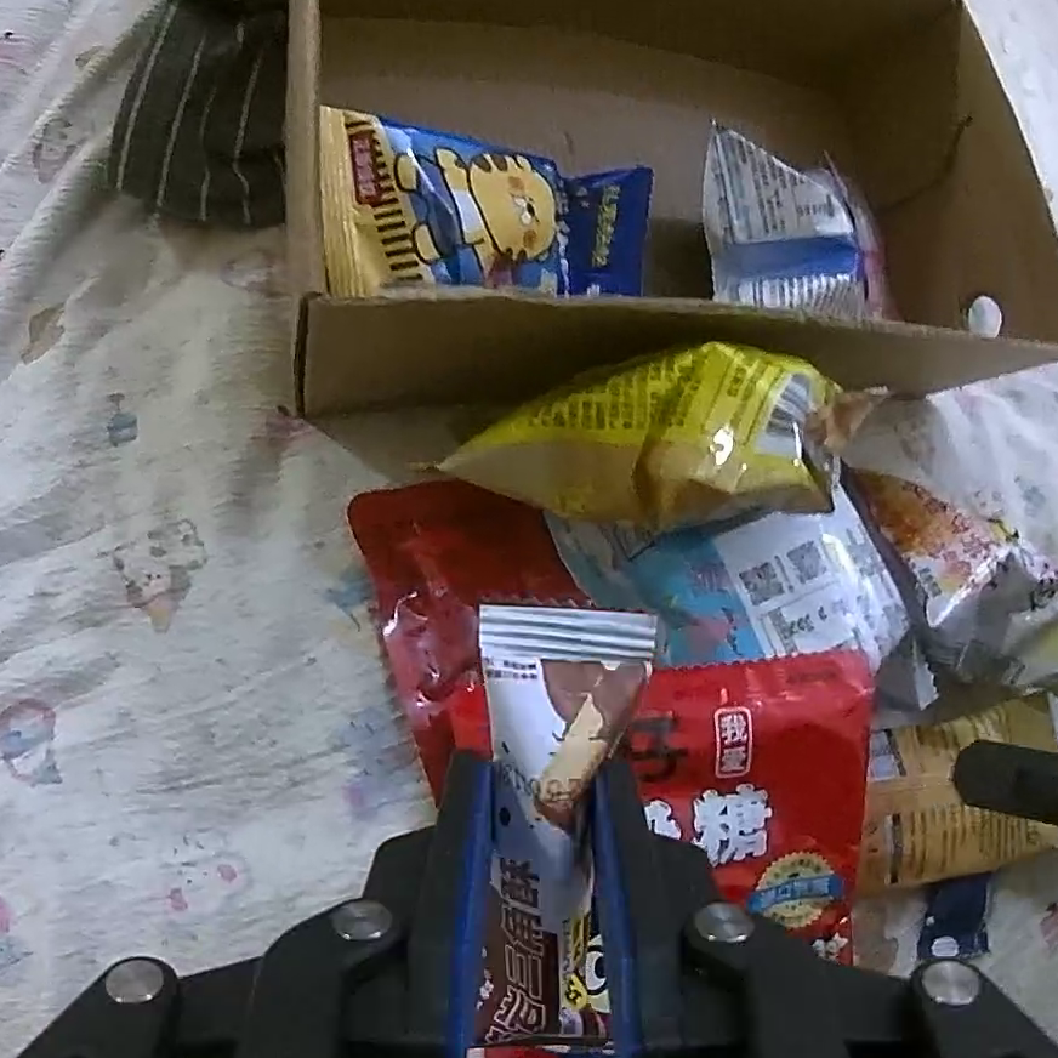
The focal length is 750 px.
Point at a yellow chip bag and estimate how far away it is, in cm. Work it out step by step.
Position in the image: (680, 436)
Edge pixels: (646, 360), (664, 526)
Size in pixels = √((664 - 646)² + (526 - 360)²) = 167 px
Real size ≈ 4.0 cm
Distance from the camera = focal length × real size / size in pixels = 750 × 4.0 / 167 = 18.0 cm
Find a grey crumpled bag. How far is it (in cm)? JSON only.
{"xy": [989, 610], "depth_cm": 20.9}
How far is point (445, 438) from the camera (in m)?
0.229
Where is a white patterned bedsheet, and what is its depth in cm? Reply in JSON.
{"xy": [46, 564], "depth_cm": 18.3}
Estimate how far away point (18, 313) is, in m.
0.200
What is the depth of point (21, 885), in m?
0.155
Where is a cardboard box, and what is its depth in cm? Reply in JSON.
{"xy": [533, 341], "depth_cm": 17.6}
